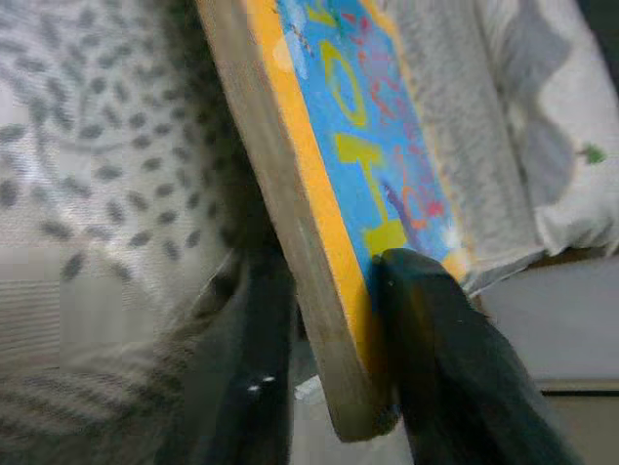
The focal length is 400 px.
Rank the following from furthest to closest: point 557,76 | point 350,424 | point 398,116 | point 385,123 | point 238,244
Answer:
1. point 557,76
2. point 398,116
3. point 385,123
4. point 238,244
5. point 350,424

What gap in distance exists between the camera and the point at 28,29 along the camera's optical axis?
7.4 centimetres

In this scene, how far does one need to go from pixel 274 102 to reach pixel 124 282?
0.157ft

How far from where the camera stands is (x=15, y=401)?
0.203 ft

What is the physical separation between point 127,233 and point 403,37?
23.2 cm

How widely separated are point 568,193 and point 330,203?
2.620 ft

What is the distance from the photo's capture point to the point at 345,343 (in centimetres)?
8.2

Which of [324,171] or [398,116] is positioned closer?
[324,171]

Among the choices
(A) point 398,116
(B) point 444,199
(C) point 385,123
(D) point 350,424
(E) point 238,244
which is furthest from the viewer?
(B) point 444,199

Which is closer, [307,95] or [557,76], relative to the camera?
[307,95]

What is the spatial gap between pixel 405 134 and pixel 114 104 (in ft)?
0.433

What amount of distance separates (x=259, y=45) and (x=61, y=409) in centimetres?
7.8

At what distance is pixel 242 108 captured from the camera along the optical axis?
3.41 inches

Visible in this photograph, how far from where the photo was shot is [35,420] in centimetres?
6.3

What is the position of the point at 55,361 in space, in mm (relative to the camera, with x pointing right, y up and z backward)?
(-43, -22, -66)

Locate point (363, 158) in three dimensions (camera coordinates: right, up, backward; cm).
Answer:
(1.7, 2.3, -12.6)

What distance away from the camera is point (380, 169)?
13.7 centimetres

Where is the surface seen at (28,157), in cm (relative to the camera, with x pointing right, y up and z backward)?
(-4.9, 1.3, -6.9)

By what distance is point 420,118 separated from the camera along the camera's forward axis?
0.235 m

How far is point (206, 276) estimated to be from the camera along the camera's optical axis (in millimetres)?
94

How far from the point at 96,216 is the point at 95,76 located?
31 mm

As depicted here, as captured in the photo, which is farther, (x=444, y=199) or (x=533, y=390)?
(x=444, y=199)

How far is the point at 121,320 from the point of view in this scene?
0.076 m
